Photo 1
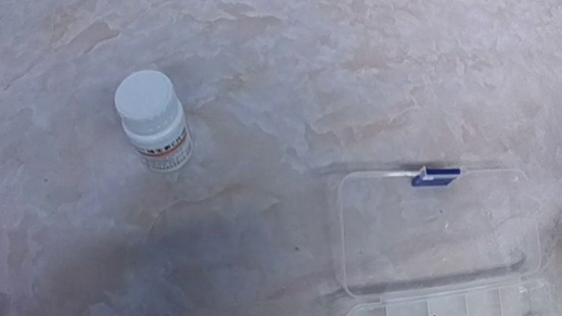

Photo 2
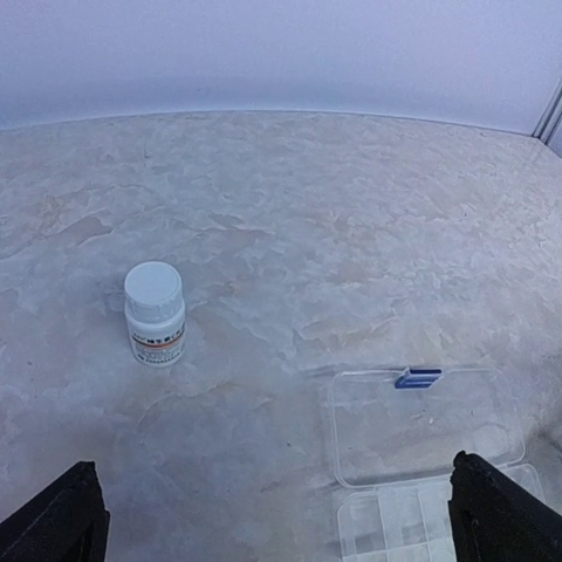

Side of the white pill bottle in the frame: left.
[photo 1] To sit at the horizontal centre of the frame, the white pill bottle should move right.
